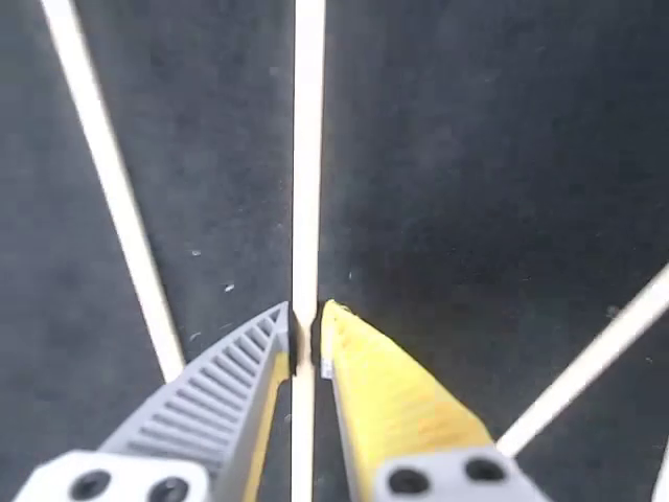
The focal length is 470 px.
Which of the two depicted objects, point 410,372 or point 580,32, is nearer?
point 410,372

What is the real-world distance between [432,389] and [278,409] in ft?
0.28

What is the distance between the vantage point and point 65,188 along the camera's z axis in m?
0.15

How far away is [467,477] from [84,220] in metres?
0.14

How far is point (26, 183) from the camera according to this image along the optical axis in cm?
15.3

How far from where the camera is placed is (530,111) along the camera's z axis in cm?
13.8

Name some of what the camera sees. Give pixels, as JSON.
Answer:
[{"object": "wooden chopstick", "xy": [308, 157]}]

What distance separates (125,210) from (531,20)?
13.3 cm

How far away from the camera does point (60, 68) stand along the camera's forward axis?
0.14 m

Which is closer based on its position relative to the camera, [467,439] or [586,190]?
[467,439]

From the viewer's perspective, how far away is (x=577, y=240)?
147mm

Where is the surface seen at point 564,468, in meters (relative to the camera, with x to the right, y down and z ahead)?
(0.085, 0.079, 0.168)

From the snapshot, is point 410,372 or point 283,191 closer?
point 410,372

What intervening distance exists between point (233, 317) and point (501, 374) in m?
0.09

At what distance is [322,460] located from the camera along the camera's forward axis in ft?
0.57

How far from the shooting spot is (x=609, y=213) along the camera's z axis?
14.4 centimetres

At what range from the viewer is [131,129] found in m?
0.15

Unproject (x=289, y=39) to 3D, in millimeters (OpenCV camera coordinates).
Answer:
(-10, -59, 136)
